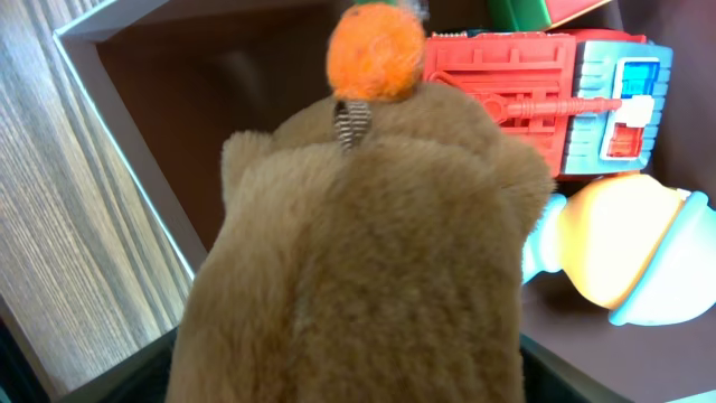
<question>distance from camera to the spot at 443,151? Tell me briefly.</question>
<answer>Roughly 0.070 m from the viewpoint.</answer>
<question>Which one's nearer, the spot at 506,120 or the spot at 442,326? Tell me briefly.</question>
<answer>The spot at 442,326, it seems.</answer>
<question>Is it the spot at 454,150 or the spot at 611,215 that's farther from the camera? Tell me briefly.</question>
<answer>The spot at 611,215, I'd say.</answer>
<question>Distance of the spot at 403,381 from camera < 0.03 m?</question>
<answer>no</answer>
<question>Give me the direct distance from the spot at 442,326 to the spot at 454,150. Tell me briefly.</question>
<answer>Straight line: 0.033 m.</answer>
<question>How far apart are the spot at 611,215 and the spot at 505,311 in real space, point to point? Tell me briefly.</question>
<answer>0.078 m</answer>
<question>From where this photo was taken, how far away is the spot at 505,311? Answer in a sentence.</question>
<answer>The spot at 505,311 sits about 0.065 m away.</answer>
